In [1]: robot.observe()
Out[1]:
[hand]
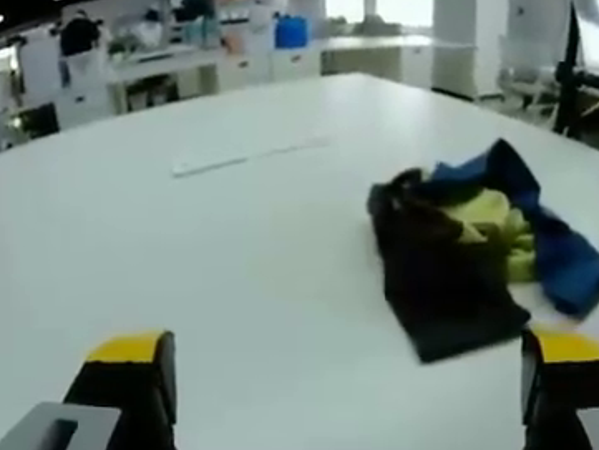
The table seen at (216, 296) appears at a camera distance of 30.9 cm.
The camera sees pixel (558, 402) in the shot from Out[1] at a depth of 5.9 cm.
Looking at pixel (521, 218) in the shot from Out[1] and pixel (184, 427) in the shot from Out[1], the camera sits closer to pixel (184, 427) in the shot from Out[1].
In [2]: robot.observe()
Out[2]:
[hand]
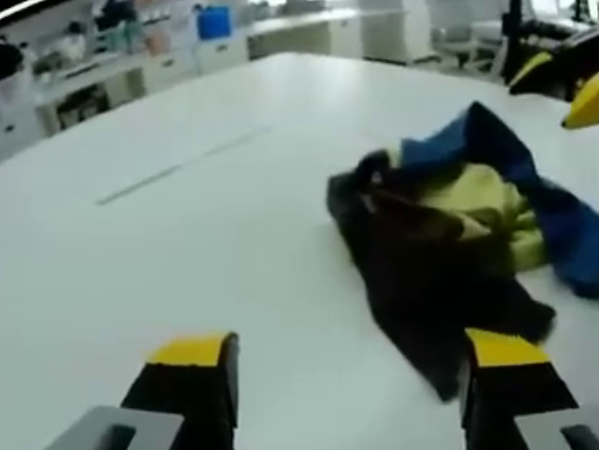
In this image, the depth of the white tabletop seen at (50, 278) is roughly 31.2 cm.
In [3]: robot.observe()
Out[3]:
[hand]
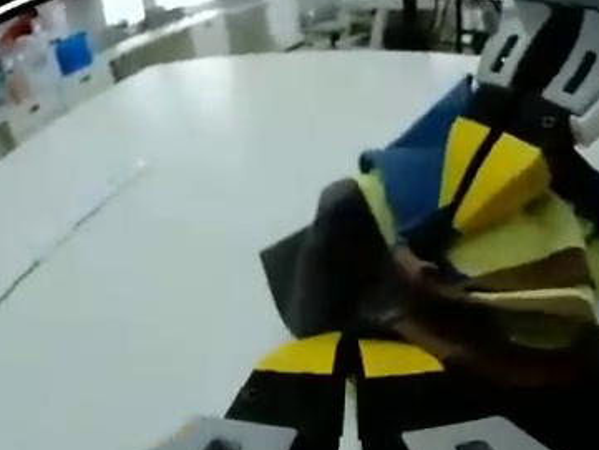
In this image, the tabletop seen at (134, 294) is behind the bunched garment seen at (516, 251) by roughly 9.4 cm.
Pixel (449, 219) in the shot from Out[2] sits 20.1 cm from the camera.
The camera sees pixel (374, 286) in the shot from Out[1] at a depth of 30.2 cm.
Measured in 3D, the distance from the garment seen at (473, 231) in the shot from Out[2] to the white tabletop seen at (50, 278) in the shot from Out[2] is 40.2 cm.
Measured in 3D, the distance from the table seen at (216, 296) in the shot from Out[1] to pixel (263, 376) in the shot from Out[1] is 9.8 cm.
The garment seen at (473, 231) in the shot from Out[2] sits 20.0 cm from the camera.
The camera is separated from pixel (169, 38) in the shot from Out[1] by 507.8 cm.
